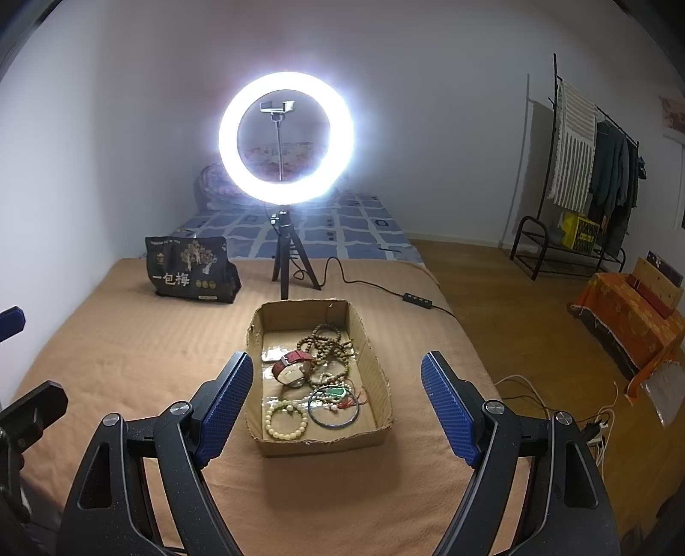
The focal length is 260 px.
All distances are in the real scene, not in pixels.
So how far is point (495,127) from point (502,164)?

Just about 0.29 m.

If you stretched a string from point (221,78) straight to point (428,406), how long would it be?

roughly 1.81 m

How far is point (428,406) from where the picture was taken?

About 0.35 m.

